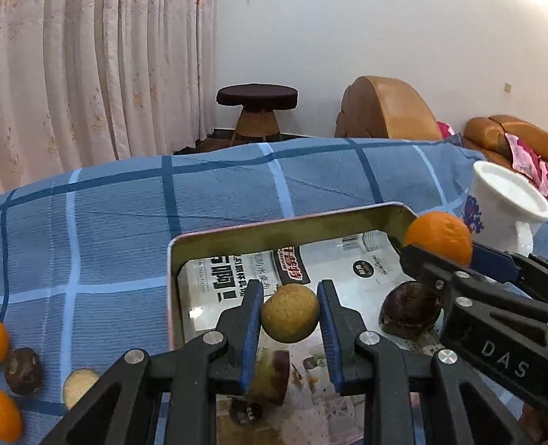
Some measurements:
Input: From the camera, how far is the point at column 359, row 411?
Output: around 119 millimeters
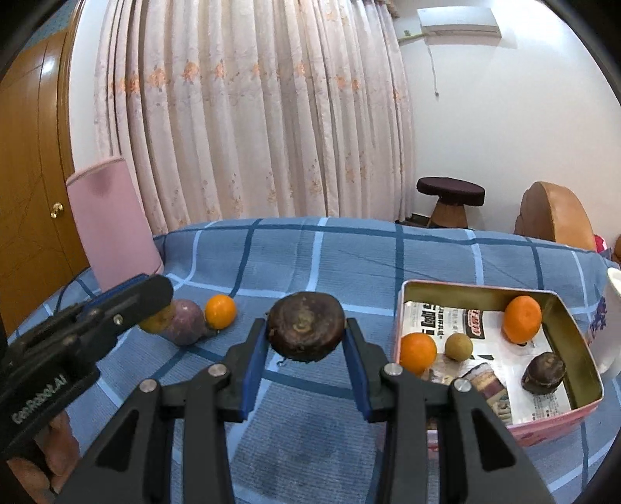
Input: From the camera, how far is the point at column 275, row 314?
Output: around 111 millimeters
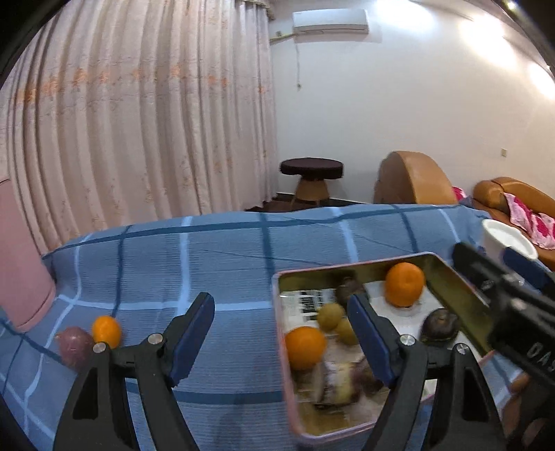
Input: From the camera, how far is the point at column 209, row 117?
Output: around 1283 millimeters
